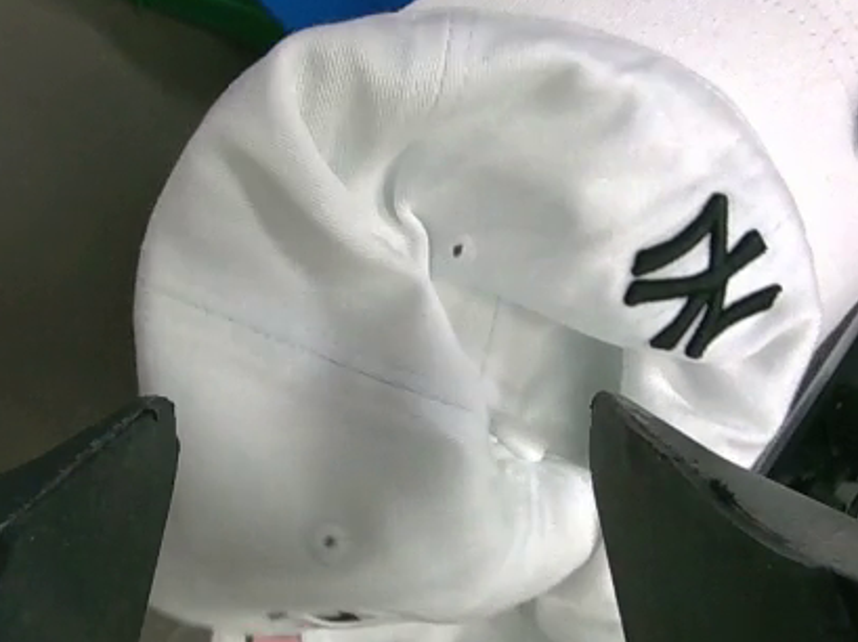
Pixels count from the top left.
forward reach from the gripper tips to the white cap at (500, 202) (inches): 2.1
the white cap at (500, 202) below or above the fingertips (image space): above
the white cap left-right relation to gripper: right
